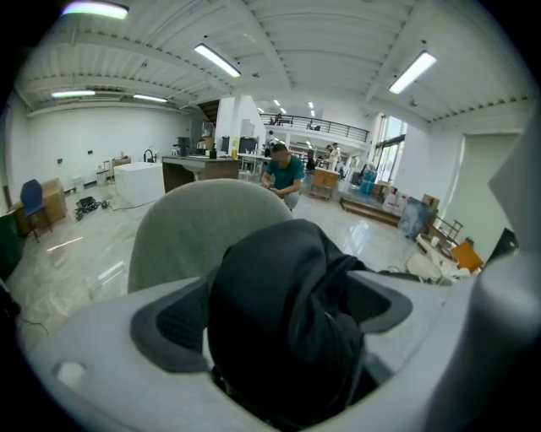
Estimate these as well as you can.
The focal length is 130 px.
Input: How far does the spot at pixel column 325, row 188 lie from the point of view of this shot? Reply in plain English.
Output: From the viewpoint of this photo, the spot at pixel column 325, row 188 is 10.2 feet away.
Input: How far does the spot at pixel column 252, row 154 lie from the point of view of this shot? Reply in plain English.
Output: From the viewpoint of this photo, the spot at pixel column 252, row 154 is 11.2 feet away.
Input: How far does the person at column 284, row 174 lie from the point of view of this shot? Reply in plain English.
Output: From the viewpoint of this photo, the person at column 284, row 174 is 5.2 feet away.
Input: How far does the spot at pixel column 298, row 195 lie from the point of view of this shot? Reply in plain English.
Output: From the viewpoint of this photo, the spot at pixel column 298, row 195 is 5.4 feet away.
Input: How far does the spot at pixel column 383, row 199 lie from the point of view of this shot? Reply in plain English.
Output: From the viewpoint of this photo, the spot at pixel column 383, row 199 is 11.4 feet away.
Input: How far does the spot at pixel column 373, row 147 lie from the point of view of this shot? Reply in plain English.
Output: From the viewpoint of this photo, the spot at pixel column 373, row 147 is 18.2 feet away.
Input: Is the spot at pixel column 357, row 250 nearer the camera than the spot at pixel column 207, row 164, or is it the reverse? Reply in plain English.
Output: Of the spot at pixel column 357, row 250 and the spot at pixel column 207, row 164, the lower depth value goes to the spot at pixel column 207, row 164.
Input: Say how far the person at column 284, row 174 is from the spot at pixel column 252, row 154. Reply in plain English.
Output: As the crow flies, the person at column 284, row 174 to the spot at pixel column 252, row 154 is 7.6 feet.
